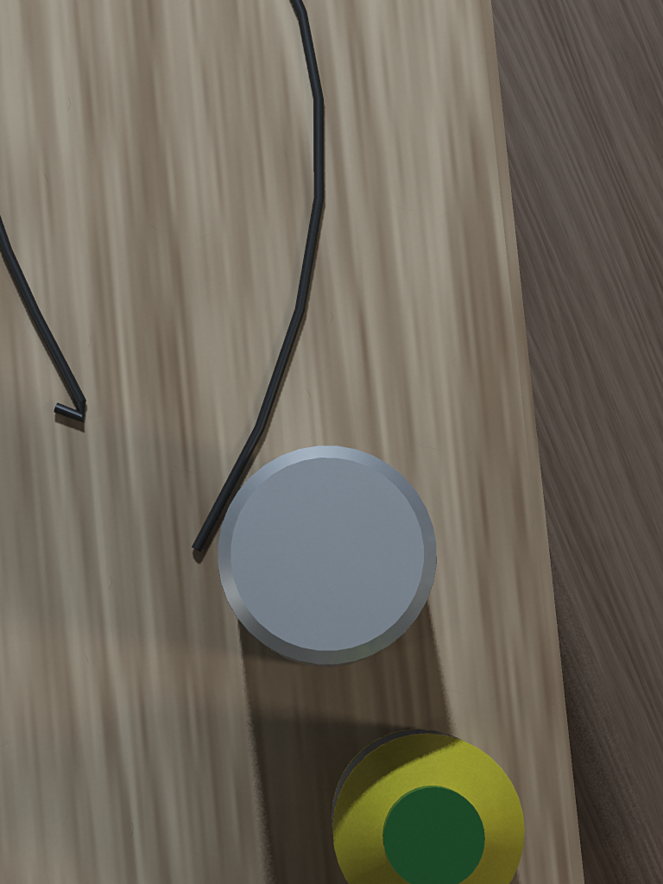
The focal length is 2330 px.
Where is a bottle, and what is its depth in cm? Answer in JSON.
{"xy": [426, 813], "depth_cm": 69.1}
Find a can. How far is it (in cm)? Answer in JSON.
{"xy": [327, 555], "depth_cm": 69.8}
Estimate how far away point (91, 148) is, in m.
0.83
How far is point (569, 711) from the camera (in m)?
1.43
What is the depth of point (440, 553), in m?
0.82
